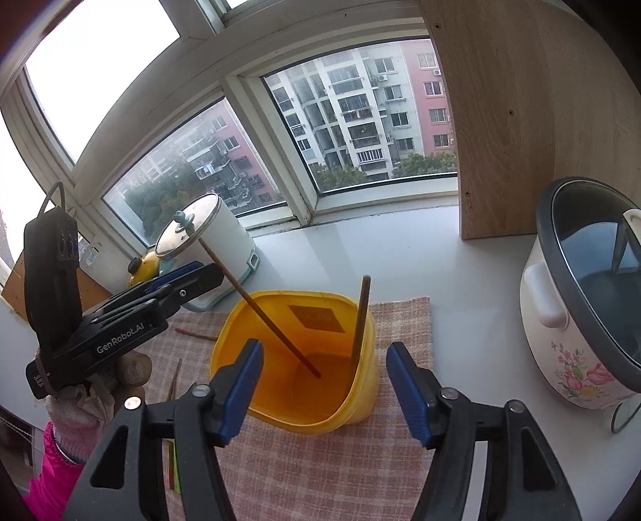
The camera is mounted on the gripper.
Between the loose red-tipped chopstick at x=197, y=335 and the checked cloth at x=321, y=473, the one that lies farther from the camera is the loose red-tipped chopstick.
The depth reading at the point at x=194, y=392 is 7.3 cm.
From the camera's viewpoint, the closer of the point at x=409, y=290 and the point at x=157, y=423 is the point at x=157, y=423.
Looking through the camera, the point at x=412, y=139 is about 37.9 cm away.
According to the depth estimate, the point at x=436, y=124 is 34.3 cm from the camera.
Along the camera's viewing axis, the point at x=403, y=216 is 43.5 cm out.
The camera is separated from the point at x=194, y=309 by 41.7 cm.
